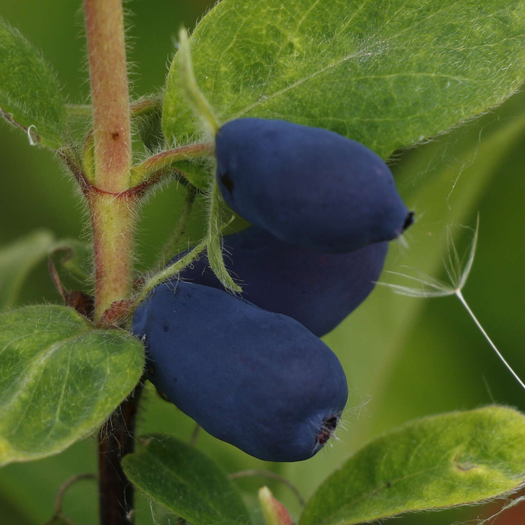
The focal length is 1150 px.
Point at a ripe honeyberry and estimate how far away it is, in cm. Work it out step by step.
Pixel: (241, 370)
Endpoints: (140, 305), (334, 429)
Size in the image = √((334 - 140)² + (429 - 305)²) = 230 px
Physical size ≈ 1.7 cm
Distance = focal length · physical size / size in the image = 1150 · 1.7 / 230 = 8.5 cm
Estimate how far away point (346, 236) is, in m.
0.081
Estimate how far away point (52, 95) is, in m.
0.097
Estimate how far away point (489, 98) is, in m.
0.093
